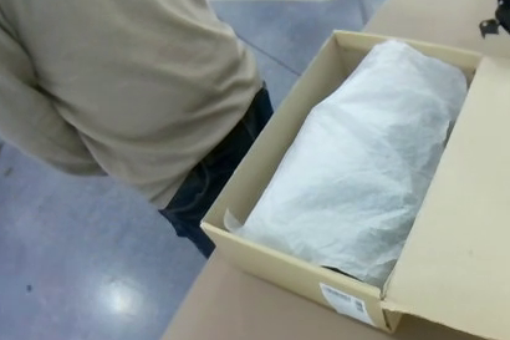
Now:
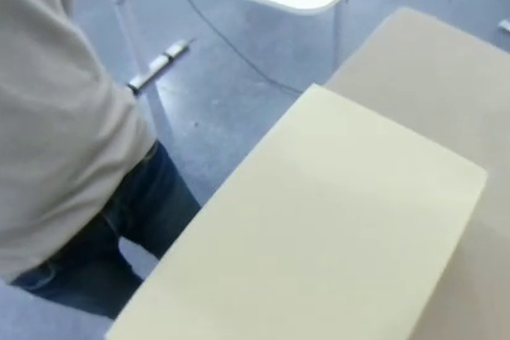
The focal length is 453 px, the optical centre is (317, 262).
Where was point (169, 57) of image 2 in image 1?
hidden
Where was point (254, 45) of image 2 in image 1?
[302, 58]
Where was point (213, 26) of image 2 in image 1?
[260, 50]
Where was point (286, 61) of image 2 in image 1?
hidden
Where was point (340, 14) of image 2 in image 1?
[363, 0]
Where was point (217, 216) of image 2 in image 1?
[275, 124]
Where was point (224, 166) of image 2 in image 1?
hidden
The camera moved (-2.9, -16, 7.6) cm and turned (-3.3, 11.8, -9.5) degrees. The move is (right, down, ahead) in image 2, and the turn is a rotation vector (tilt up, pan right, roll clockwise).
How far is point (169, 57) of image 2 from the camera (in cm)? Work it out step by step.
Match in image 1: hidden, so can't triangulate
Estimated depth: about 184.1 cm
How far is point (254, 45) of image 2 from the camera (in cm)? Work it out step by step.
Match in image 1: (302, 58)
Lens distortion: too large to triangulate
Estimated depth: about 188.9 cm
